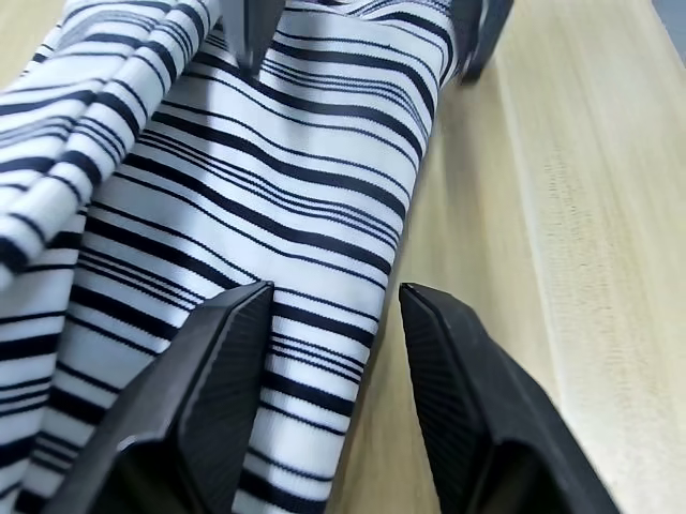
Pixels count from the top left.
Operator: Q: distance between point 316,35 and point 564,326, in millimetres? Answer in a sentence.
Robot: The straight-line distance between point 316,35 and point 564,326 is 134 mm.
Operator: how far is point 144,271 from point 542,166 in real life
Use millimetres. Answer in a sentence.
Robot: The estimated distance from point 144,271 to point 542,166 is 148 mm.
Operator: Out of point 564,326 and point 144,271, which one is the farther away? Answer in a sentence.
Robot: Between point 144,271 and point 564,326, the one that lies farther from the camera is point 564,326.
